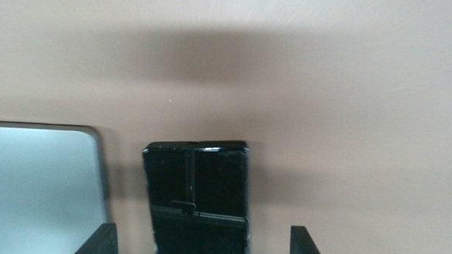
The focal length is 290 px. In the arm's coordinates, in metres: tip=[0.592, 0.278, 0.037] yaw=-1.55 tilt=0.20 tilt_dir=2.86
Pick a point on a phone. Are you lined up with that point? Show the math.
Phone: at (196, 179)
Spot straight below the gripper: (212, 202)
Gap right in the image: about -0.010 m
Gap up in the image: about 0.017 m
Image right, in the arm's axes = (cos(yaw), sin(yaw)) = (cos(-1.55), sin(-1.55)) = (0.021, -1.000)
Image up, in the arm's axes = (-sin(yaw), cos(yaw)) = (1.000, 0.021)
Move = gap right * image right + gap up * image up = -0.010 * (0.021, -1.000) + 0.017 * (1.000, 0.021) = (0.017, 0.010) m
New position = tip + move = (0.592, 0.278) + (0.017, 0.010) = (0.609, 0.288) m
Distance to move = sqrt(0.017^2 + 0.010^2) = 0.01972 m
Lined up (within 0.02 m)? 0.01972 < 0.02, so yes
